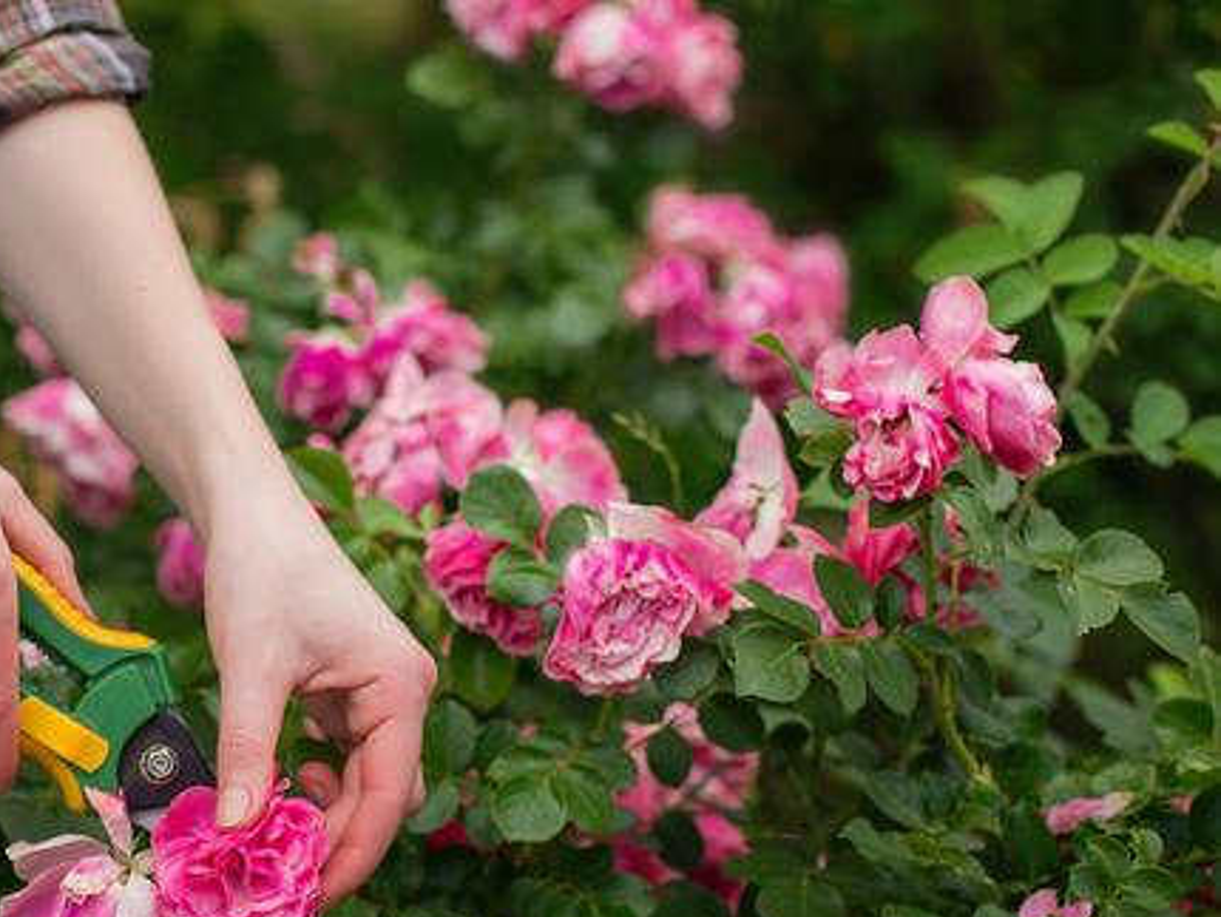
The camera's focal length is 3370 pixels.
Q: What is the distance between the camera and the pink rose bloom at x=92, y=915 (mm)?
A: 1325
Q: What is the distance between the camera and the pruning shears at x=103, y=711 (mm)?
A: 1307
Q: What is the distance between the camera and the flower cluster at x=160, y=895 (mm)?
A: 1311
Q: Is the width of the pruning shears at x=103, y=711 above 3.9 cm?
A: yes
